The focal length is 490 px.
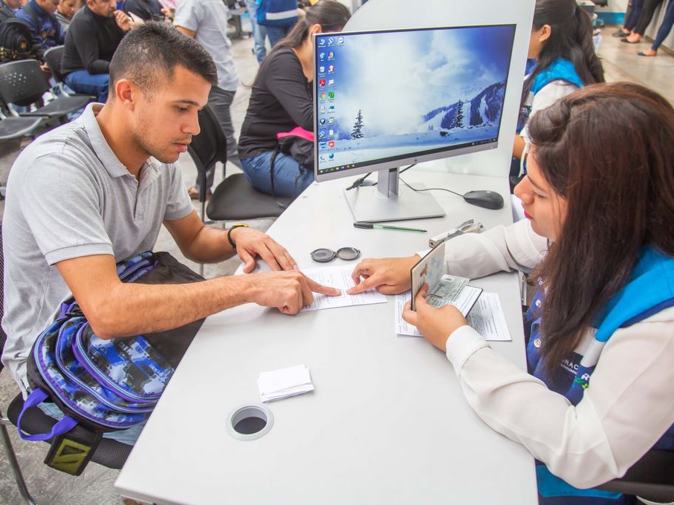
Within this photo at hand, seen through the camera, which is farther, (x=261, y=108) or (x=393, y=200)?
(x=261, y=108)

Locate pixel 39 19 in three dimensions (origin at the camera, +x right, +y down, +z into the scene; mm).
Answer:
(-3059, -2398, 5062)

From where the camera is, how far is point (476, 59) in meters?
1.49

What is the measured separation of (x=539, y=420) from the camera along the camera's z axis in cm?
78

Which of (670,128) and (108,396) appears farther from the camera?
(108,396)

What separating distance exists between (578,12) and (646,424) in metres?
2.09

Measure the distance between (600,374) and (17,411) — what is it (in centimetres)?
133

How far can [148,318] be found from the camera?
3.40 feet

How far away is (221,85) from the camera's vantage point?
3.63 m

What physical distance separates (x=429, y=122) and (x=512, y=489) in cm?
109

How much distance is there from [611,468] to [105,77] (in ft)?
14.4

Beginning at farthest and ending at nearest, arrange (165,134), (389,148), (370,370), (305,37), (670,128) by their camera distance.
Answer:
1. (305,37)
2. (389,148)
3. (165,134)
4. (370,370)
5. (670,128)

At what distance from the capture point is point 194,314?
1.07m

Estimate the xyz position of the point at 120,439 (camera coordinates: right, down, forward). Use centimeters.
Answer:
(-53, 46, 120)

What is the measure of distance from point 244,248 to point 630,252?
95 cm

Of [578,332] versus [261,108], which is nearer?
[578,332]

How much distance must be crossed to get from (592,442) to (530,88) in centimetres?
187

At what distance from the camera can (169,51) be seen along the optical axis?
122 centimetres

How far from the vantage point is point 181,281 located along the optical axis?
1273 mm

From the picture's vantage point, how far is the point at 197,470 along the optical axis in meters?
0.78

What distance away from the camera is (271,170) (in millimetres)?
2374

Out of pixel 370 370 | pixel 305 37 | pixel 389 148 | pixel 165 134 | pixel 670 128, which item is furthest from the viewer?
pixel 305 37

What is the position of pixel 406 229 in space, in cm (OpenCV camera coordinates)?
(21, -7, 149)
